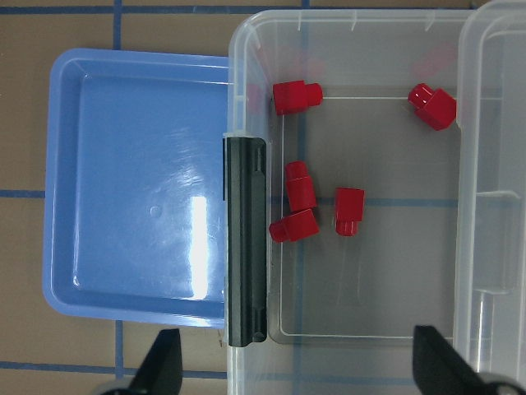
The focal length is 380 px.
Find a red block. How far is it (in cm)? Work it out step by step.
Pixel: (349, 201)
Opposite edges: (348, 235), (350, 189)
Span in the image = sqrt((350 - 348)^2 + (235 - 189)^2) = 46 px
Real span: about 5.6 cm
Depth = focal length * real span / span in the image = 380 * 5.6 / 46 = 46.3 cm
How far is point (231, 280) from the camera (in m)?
0.317
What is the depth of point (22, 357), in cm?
52.0
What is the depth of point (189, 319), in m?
0.480
